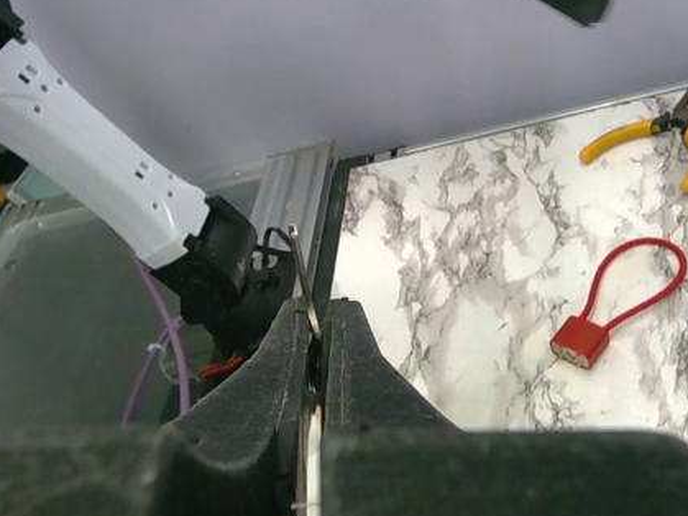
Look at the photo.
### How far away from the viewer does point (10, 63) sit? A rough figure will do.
0.43 meters

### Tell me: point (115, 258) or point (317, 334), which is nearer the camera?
point (317, 334)

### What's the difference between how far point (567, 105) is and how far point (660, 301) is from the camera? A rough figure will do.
0.24 meters

